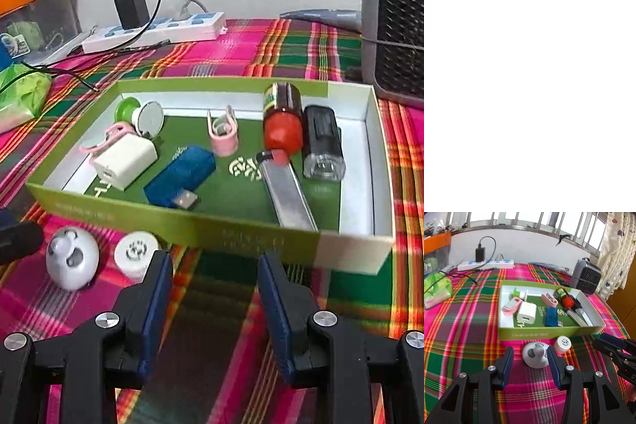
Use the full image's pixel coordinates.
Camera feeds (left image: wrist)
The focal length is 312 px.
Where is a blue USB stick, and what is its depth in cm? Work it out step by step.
Location: (180, 176)
Edges: (168, 164), (195, 192)
Span in pixels = √((195 − 168)² + (192 − 164)²) = 39 px
Physical span ≈ 2.7 cm
Depth = focal length × physical span / span in pixels = 312 × 2.7 / 39 = 21.6 cm
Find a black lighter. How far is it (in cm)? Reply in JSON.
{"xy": [323, 141], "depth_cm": 19.9}
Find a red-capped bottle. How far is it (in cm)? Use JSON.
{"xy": [282, 118], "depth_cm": 21.2}
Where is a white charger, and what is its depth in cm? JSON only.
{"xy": [125, 161], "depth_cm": 21.9}
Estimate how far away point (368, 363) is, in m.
0.06
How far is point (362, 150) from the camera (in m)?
0.22
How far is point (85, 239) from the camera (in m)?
0.18
